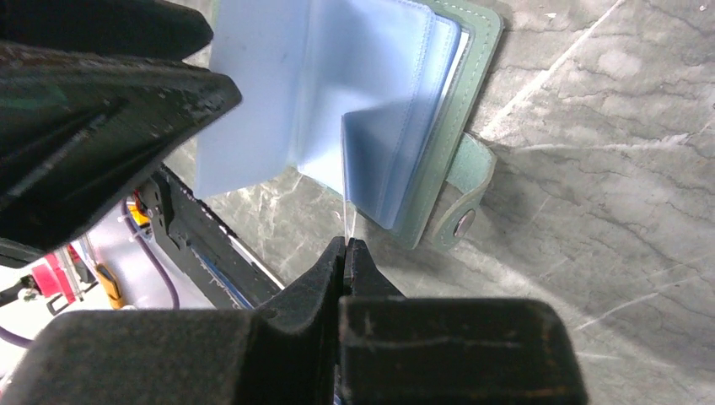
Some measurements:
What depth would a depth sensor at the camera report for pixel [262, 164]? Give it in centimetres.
About 18.4 cm from the camera.
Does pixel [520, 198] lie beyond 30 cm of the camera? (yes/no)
no
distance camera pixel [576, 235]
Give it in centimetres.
It's about 12.5 cm away.
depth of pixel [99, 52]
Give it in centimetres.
The depth is 13.0 cm.
